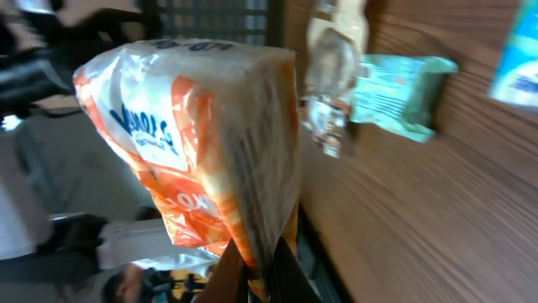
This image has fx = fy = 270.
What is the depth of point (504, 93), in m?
0.161
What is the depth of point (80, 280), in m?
0.433
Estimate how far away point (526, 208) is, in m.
0.178
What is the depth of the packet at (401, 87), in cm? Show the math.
Actual span ~ 6.5 cm
Edges: (389, 131), (411, 56)
Span in pixels = sqrt((411 - 389)**2 + (131 - 56)**2) = 78 px
Depth = focal length * actual span / span in pixels = 270 * 6.5 / 78 = 22.5 cm
